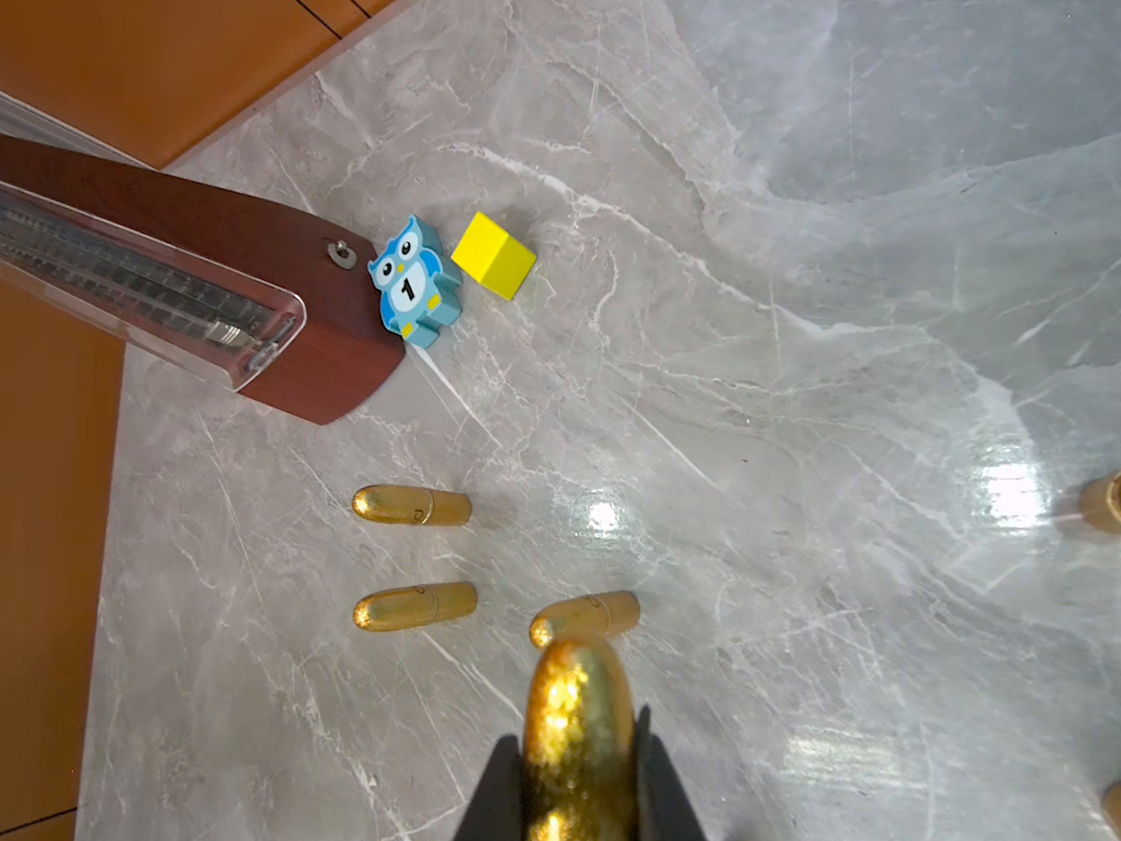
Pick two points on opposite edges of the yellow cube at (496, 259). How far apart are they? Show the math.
Physical span ~ 4.0 cm
Edge pixels: (463, 235), (523, 279)
Apparent span = sqrt((523 - 463)**2 + (279 - 235)**2) = 74 px
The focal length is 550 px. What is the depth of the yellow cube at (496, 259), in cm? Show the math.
Depth = focal length * physical span / apparent span = 550 * 4.0 / 74 = 29.7 cm
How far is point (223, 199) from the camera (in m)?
0.318
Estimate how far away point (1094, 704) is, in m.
0.183
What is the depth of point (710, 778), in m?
0.240
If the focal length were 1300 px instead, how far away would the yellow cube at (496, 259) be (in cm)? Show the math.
Depth = focal length * physical span / apparent span = 1300 * 4.0 / 74 = 70.3 cm
